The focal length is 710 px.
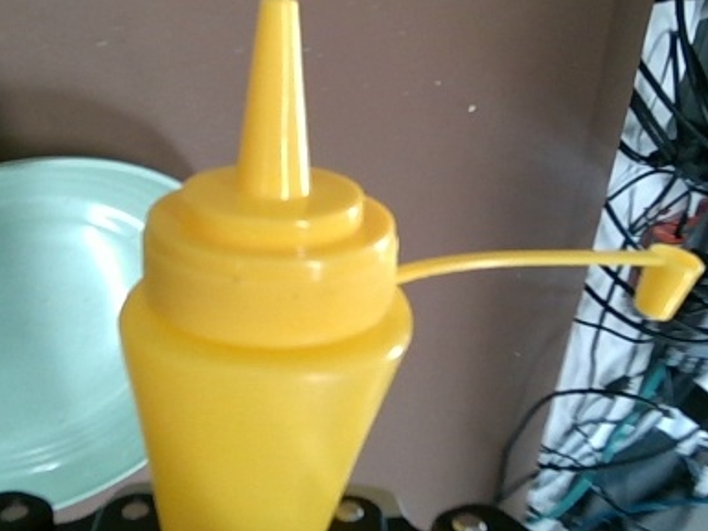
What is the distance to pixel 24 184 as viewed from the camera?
0.268 metres

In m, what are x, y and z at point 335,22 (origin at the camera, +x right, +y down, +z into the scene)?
(-0.009, -0.114, 0.325)

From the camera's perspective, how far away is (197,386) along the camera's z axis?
88 mm

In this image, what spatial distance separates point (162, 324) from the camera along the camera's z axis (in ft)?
0.301

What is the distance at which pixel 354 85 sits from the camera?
1.157 ft

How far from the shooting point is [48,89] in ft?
0.872

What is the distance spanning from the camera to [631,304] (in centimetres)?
69.3

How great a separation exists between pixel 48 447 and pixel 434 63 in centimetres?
28.1

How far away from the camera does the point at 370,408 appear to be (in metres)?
0.100

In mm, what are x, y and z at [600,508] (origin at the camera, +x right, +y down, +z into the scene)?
(300, 295, 909)

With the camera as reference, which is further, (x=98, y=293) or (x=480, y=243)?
(x=480, y=243)

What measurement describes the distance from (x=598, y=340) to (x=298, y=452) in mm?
652

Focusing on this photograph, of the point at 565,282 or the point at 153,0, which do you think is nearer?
the point at 153,0

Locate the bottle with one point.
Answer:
[265,342]

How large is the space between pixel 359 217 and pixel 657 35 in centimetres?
45.8

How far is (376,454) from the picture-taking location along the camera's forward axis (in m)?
0.575

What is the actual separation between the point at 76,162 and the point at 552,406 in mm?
577

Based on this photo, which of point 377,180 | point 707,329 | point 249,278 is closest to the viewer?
point 249,278
